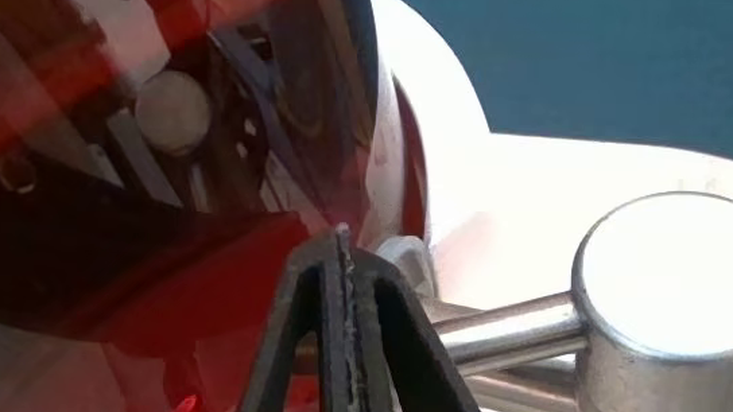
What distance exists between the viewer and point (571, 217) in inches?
18.38

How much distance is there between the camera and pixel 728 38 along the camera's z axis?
98.6 cm

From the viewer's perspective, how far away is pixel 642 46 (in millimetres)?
1001

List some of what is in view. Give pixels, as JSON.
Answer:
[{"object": "tap", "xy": [681, 354]}]

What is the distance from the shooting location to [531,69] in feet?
3.32

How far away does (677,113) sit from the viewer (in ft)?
3.04

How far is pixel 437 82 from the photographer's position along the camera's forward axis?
235 mm

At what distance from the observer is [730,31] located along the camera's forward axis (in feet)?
3.25
